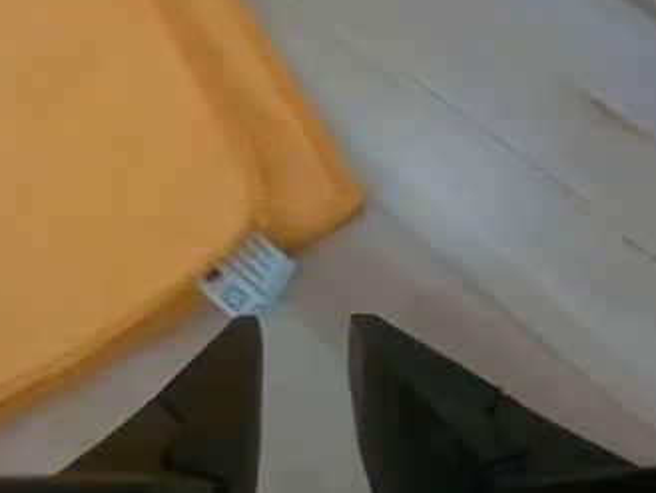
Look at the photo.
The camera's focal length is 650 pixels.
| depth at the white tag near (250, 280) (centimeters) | 16.0 |
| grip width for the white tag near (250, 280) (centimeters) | 2.0 |
